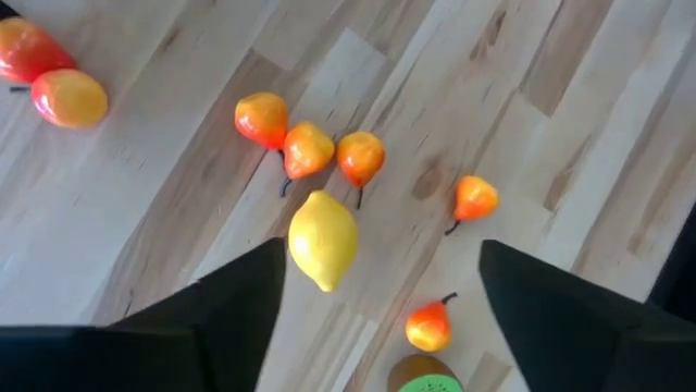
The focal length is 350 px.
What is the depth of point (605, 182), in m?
0.308
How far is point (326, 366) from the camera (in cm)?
25.2
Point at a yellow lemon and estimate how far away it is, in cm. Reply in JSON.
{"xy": [322, 235], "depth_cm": 20.8}
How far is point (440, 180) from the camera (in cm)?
26.7
